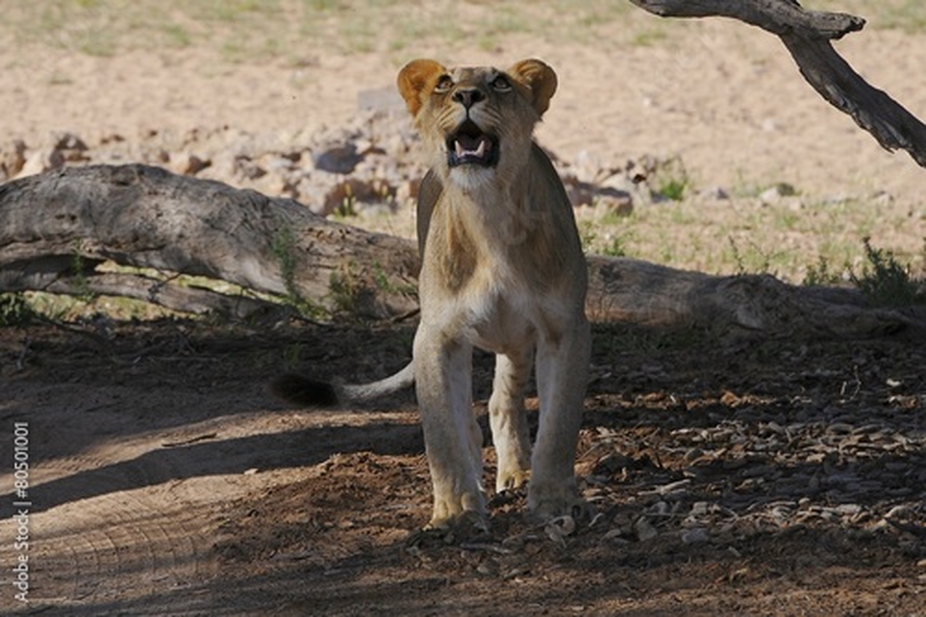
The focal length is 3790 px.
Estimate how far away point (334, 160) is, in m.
28.859
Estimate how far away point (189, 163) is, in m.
29.625
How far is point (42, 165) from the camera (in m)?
30.055
